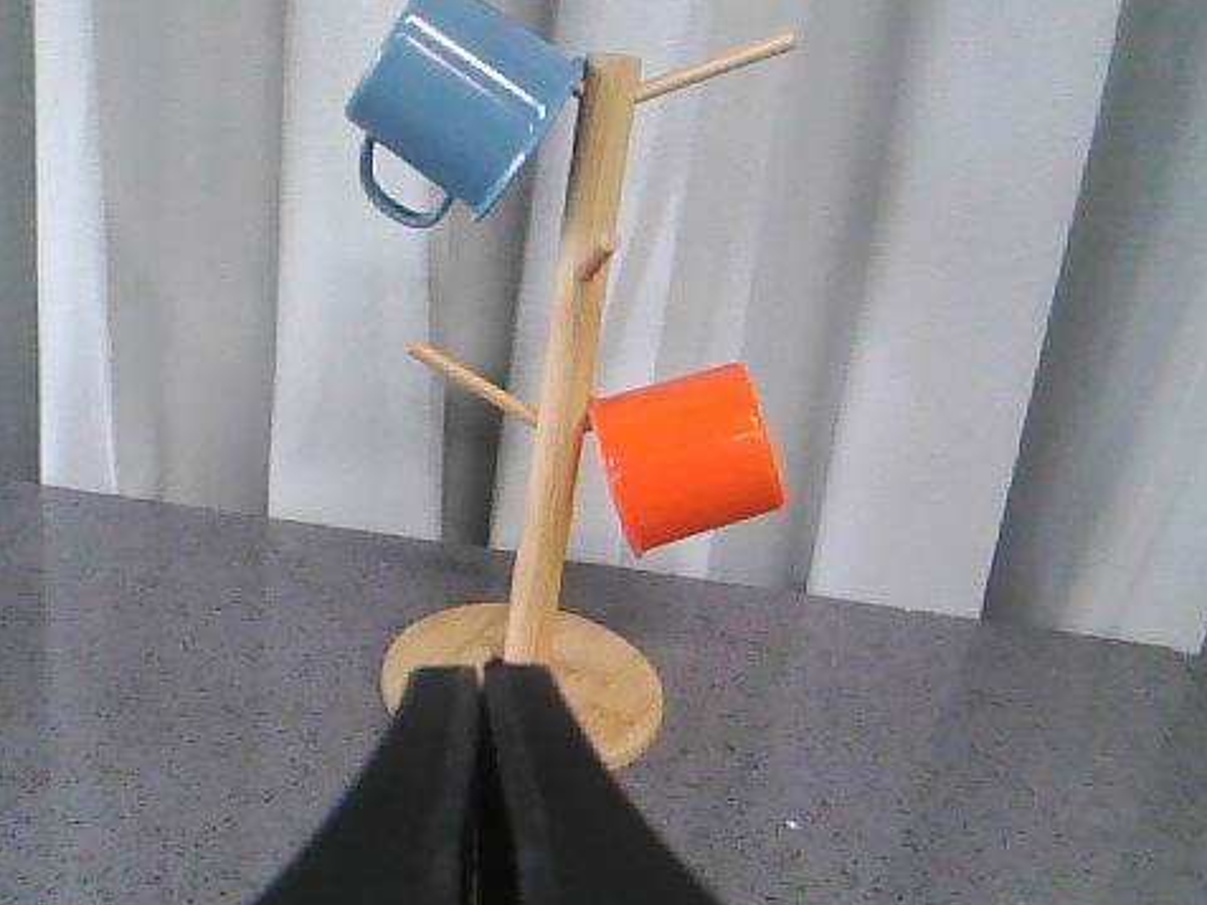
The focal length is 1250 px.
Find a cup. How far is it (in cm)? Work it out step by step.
Location: (465, 89)
Opposite edges: (371, 64), (522, 162)
Size in pixels = √((522 - 371)² + (162 - 64)²) = 180 px
Physical size ≈ 6.7 cm
Distance = focal length · physical size / size in pixels = 1250 · 6.7 / 180 = 46.5 cm
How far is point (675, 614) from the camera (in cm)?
66.6
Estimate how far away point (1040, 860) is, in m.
0.515
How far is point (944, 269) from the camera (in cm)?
62.1
